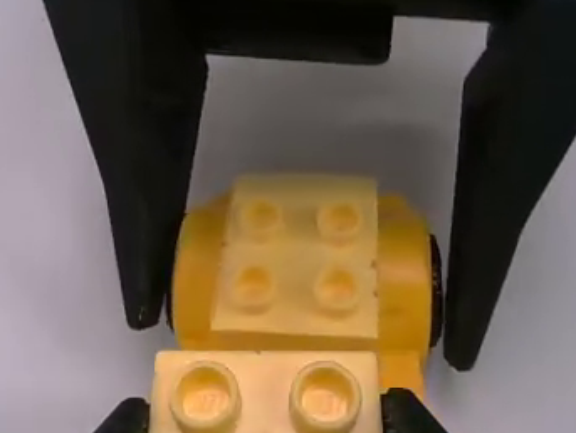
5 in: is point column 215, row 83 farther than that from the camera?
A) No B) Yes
B
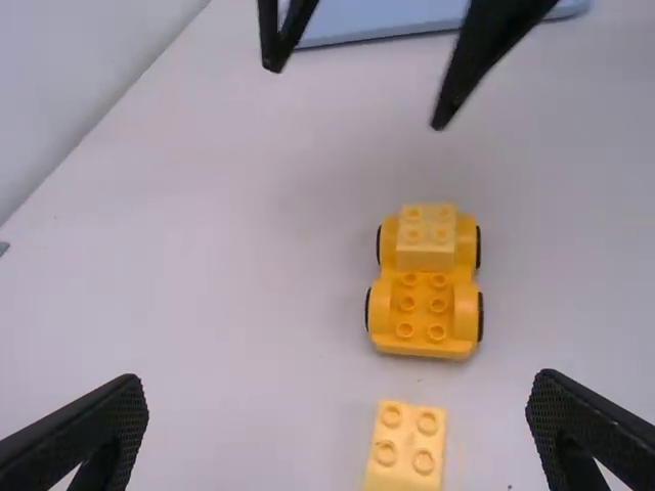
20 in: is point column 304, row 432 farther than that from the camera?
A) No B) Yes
A
